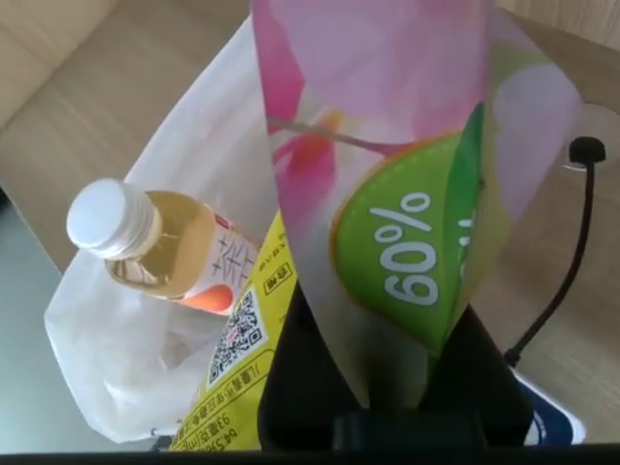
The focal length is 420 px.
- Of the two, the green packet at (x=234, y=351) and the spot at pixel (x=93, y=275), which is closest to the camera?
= green packet at (x=234, y=351)
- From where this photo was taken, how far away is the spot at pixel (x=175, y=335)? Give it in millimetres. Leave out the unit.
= 355
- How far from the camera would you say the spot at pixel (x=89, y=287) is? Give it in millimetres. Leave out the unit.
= 306
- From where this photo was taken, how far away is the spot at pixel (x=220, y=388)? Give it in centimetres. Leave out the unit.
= 10.9
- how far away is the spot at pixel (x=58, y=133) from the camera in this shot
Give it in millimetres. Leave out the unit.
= 551
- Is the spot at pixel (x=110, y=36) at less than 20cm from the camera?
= no
